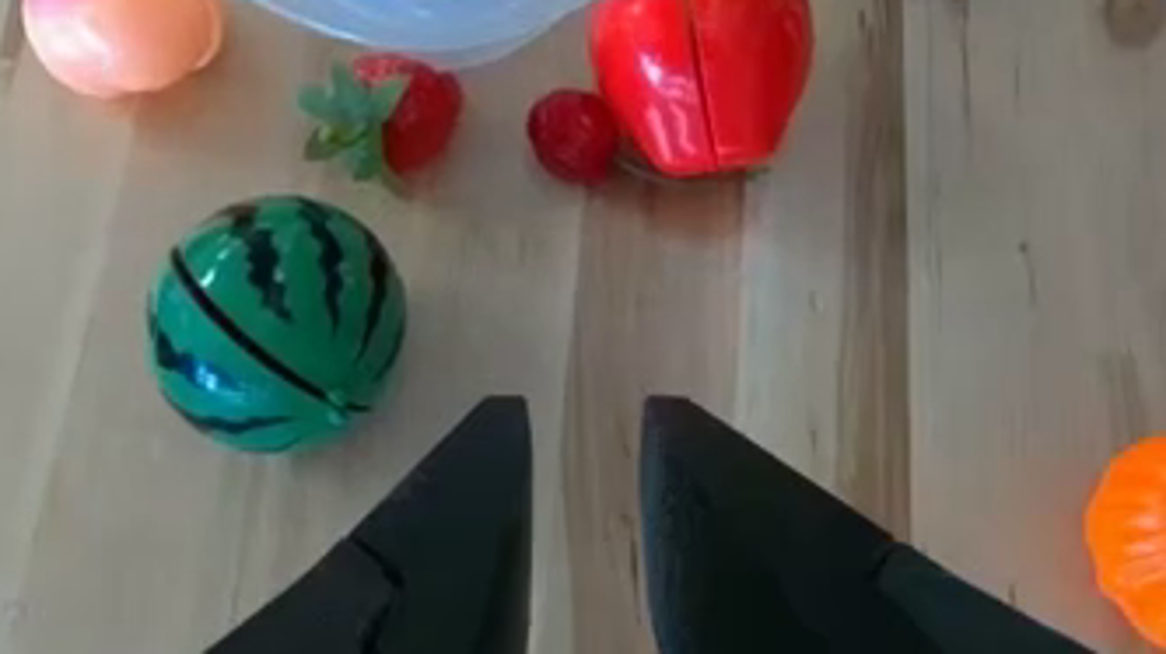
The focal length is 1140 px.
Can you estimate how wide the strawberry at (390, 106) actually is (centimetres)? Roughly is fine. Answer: 4 centimetres
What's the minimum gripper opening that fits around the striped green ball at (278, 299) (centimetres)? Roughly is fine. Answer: 6 centimetres
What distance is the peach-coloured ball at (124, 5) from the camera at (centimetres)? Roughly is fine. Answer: 31 centimetres
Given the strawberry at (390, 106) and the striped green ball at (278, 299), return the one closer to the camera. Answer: the striped green ball
